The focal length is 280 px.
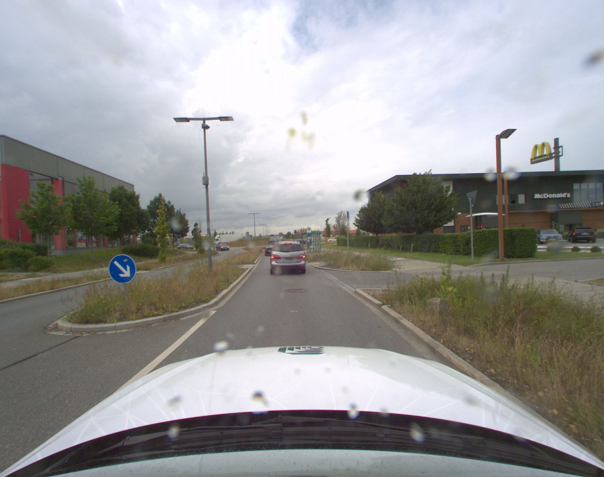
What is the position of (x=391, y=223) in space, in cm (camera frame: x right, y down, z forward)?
(740, -120, 2336)

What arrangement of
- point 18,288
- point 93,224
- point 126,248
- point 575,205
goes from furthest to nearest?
1. point 126,248
2. point 93,224
3. point 575,205
4. point 18,288

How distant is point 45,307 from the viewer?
299 inches

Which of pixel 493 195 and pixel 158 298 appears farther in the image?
pixel 493 195

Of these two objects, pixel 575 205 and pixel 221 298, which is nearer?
pixel 221 298

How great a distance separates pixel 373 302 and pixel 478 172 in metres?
39.7

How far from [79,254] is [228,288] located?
111ft

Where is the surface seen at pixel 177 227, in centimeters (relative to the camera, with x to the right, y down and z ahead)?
(-2226, -186, 4933)

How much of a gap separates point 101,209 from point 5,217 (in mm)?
8676

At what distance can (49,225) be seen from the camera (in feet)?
67.0

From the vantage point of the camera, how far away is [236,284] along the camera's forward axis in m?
9.93

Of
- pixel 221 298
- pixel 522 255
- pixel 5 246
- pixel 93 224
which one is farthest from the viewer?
pixel 93 224

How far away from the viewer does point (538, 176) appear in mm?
39534

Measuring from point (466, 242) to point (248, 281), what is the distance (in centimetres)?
1381

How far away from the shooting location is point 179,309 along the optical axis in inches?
232

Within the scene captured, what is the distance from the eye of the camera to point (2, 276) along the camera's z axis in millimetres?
16444

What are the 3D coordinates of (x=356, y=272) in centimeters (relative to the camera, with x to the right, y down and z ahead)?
(248, 155, 1280)

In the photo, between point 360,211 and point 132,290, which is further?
point 360,211

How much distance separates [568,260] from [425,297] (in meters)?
11.2

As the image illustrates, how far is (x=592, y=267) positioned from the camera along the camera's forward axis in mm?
10108

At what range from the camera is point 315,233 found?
32125 millimetres

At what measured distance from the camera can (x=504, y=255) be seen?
13.2m

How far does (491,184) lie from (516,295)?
1646 inches
